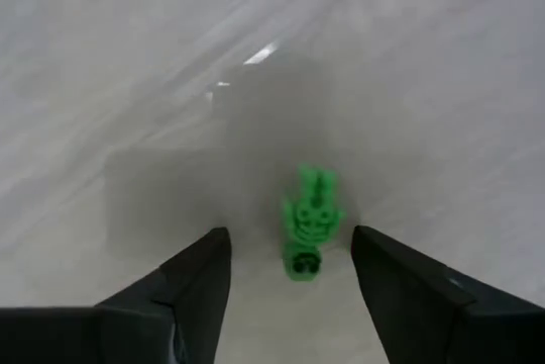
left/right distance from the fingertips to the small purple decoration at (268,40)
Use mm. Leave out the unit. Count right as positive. Not visible.
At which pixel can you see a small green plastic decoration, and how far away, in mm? (308,218), 98 millimeters
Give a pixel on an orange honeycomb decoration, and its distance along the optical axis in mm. Not in the image.
